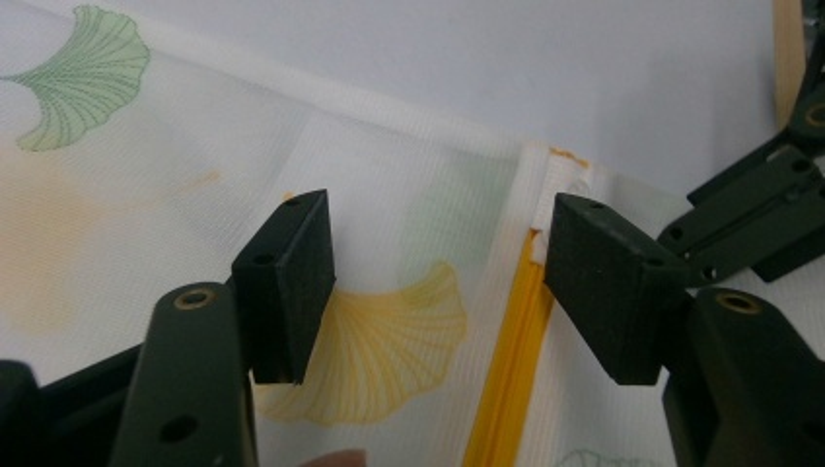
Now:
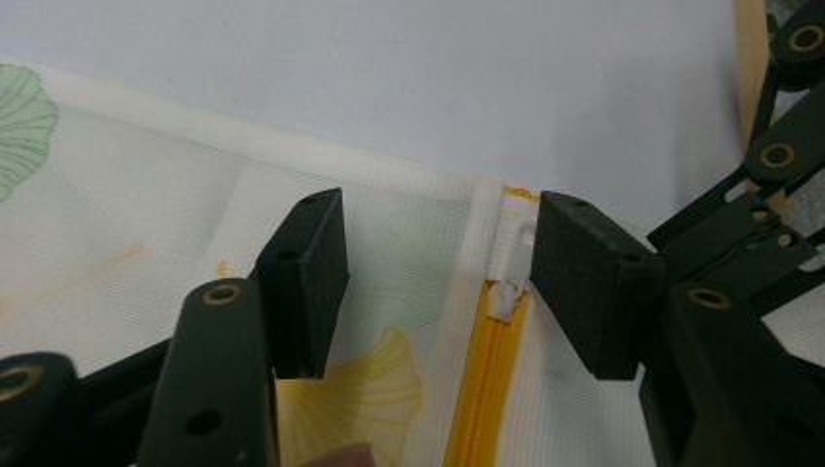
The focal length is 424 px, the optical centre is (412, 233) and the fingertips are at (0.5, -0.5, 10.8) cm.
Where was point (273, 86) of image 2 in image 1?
[340, 47]
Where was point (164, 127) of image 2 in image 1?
[242, 74]
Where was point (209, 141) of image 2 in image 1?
[281, 89]
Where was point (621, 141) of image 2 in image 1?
[662, 117]
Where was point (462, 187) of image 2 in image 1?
[510, 147]
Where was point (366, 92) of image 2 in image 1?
[424, 59]
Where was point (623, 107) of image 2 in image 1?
[665, 90]
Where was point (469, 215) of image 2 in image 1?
[517, 172]
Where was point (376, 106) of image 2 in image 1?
[432, 71]
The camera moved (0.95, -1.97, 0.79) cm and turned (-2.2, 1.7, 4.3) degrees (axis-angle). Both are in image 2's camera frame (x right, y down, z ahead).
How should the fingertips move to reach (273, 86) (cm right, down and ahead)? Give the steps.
Match in image 1: (340, 47)
Lens distortion: small
Without the rotation = (340, 47) rotated by (2.2, -1.7, -4.3) degrees = (311, 33)
Shift in y = 33 - 86 = -53 px
Pixels from centre = 33 - 233 = -200 px
Depth = (focal length * move down - pixels from centre * move ahead) / shift = (424 * (-1.97) - (-200) * 0.79) / (-53) = (-835.28 - (-158)) / (-53) = -677.28 / (-53) = 12.8 cm
Right of the camera = (x - centre x) * depth / focal length = (273 - 412) * 12.8 / 424 = -4.2 cm
Down from the camera = (y - centre y) * depth / focal length = (86 - 233) * 12.8 / 424 = -4.4 cm
Offset = (right, down, depth) - fingertips = (-4.2, -4.4, 12.8) - (0.5, -0.5, 10.8) = (-4.7, -3.9, 2.0) cm
Between the fingers? no
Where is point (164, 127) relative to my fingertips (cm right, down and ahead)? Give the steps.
Match in image 1: (242, 74)
Lens distortion: small
Without the rotation = (242, 74) rotated by (2.2, -1.7, -4.3) degrees = (212, 67)
Shift in y = 67 - 127 = -60 px
Pixels from centre = 67 - 233 = -166 px
Depth = (focal length * move down - pixels from centre * move ahead) / shift = (424 * (-1.97) - (-166) * 0.79) / (-60) = (-835.28 - (-131.14)) / (-60) = -704.14 / (-60) = 11.7 cm
Right of the camera = (x - centre x) * depth / focal length = (164 - 412) * 11.7 / 424 = -6.8 cm
Down from the camera = (y - centre y) * depth / focal length = (127 - 233) * 11.7 / 424 = -2.9 cm
Offset = (right, down, depth) - fingertips = (-6.8, -2.9, 11.7) - (0.5, -0.5, 10.8) = (-7.3, -2.4, 0.9) cm
Between the fingers? no
